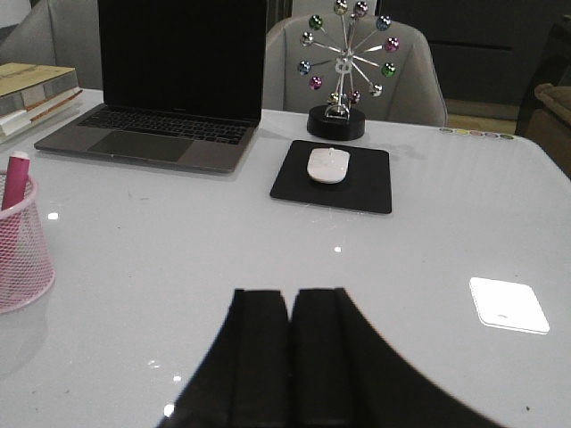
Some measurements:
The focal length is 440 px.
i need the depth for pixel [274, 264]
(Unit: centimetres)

Looks like 47 centimetres.

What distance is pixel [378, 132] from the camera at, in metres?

0.81 metres.

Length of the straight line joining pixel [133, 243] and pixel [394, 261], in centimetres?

I'd say 29 centimetres.

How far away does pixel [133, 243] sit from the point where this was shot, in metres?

Maybe 0.48 metres.

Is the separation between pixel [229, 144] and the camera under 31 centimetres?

nope

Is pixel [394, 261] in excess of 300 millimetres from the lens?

yep

